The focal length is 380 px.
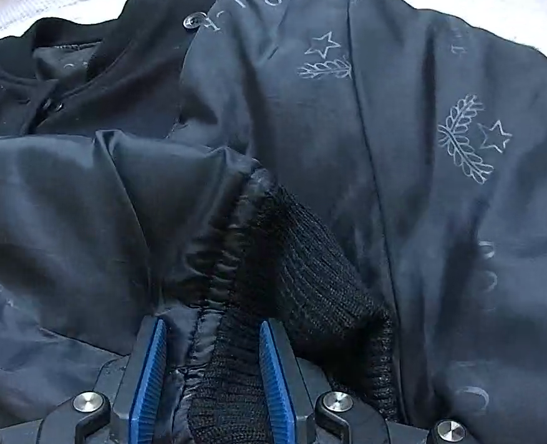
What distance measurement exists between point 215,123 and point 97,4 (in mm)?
289

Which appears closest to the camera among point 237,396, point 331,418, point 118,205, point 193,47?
point 331,418

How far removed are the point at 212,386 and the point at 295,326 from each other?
0.029 meters

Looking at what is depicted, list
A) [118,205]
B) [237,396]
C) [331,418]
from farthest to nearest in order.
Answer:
[118,205]
[237,396]
[331,418]

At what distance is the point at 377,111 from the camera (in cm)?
11.6

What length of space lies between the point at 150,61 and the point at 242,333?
6.07 inches

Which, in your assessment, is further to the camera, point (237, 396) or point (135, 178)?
point (135, 178)

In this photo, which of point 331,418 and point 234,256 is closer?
point 331,418

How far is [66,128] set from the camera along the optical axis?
0.591 ft

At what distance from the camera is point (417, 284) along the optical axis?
0.103m

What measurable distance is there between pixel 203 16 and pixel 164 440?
20.8cm

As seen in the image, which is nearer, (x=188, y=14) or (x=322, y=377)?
(x=322, y=377)

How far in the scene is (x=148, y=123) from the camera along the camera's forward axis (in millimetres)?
161

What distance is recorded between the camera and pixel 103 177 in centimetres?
12.3

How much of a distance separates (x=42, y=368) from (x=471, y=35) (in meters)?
0.213

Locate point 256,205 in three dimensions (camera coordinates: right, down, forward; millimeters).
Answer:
(-5, -5, 114)

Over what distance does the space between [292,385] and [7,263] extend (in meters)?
0.111

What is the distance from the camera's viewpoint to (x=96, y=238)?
121mm

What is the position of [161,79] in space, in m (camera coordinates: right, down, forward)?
(-0.053, -0.070, 0.175)

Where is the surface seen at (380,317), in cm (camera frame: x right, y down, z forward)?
(3.0, 2.5, 10.1)

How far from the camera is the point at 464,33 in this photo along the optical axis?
0.473 feet

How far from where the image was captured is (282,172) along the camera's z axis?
0.419 ft

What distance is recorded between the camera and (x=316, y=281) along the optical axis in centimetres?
10.8
